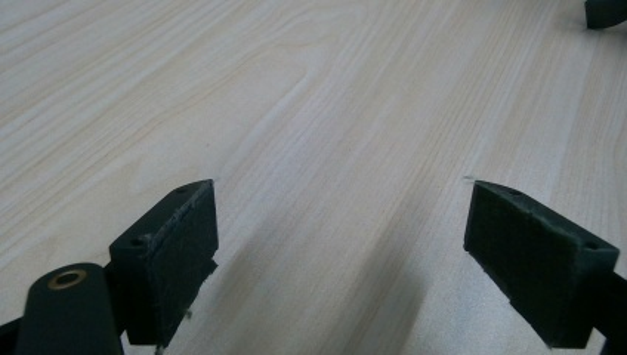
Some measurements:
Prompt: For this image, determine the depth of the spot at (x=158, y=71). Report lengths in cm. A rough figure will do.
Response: 16 centimeters

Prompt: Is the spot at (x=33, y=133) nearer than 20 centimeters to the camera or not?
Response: yes

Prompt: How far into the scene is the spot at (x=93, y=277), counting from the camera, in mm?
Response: 61 millimeters

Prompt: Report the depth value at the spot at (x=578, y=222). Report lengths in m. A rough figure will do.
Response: 0.13 meters

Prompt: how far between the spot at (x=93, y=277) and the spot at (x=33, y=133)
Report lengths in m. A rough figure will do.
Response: 0.11 meters

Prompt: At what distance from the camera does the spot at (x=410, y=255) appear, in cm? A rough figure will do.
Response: 12 centimeters

